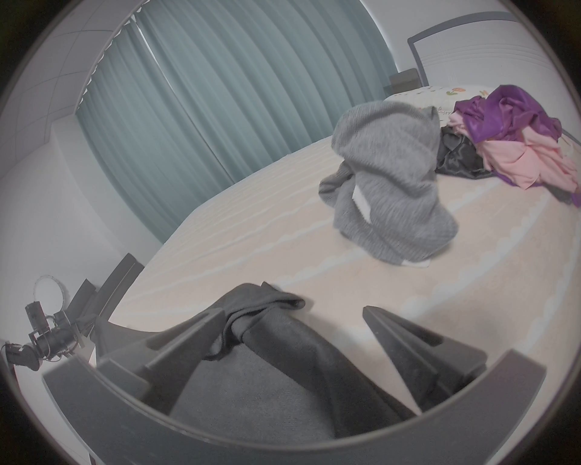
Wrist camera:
Input: Give me the range from the camera to point 431,235. In metres, please. Tell me briefly.
Output: Looking through the camera, point 431,235 is about 0.095 metres away.
Input: Give me the range from the camera to point 363,343. In metres, please. Tell me briefly.
Output: Looking through the camera, point 363,343 is about 0.090 metres away.
Input: Give me the range from the camera to point 407,292. In metres, please. Tell me briefly.
Output: Looking through the camera, point 407,292 is about 0.103 metres away.
Input: Give me the range from the camera to point 277,286. In metres, please. Tell me briefly.
Output: Looking through the camera, point 277,286 is about 0.174 metres away.
Input: Give me the range from the camera to point 376,322. In metres, please. Tell me briefly.
Output: Looking through the camera, point 376,322 is about 0.075 metres away.
Input: Give me the range from the camera to point 411,219. In metres, please. Tell me briefly.
Output: Looking through the camera, point 411,219 is about 0.106 metres away.
Input: I need to know: is point 232,257 over 0.2 metres from the camera?
Output: Yes
Input: Let me check the distance from point 363,343 to point 277,286. In metres, please. Tell me briefly.
Output: The distance separating point 363,343 and point 277,286 is roughly 0.108 metres.
